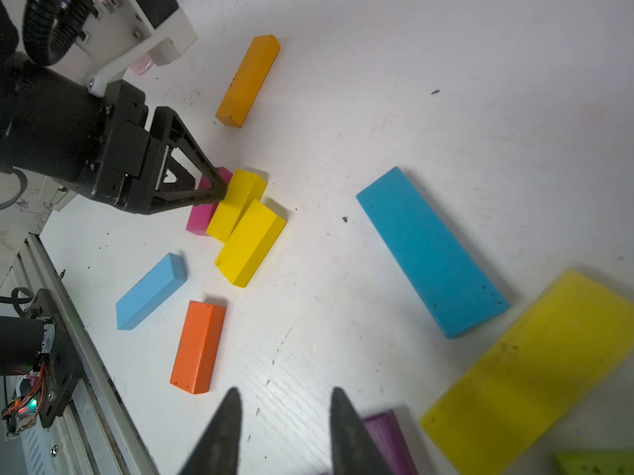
is the light blue block at x=462, y=298 on the gripper's right side
Answer yes or no. Answer: Yes
How much should the hand move in the plane at right angles to the fingers to point right at the purple block at x=382, y=425? Answer: 4.9 centimetres to the right, 4.3 centimetres down
How deep is the purple block at x=382, y=425 relative to the fingertips, in the gripper's pointing direction? Answer: 2.0 centimetres
How far forward until the jaws are level with the light blue block at x=462, y=298? Answer: 4.5 centimetres
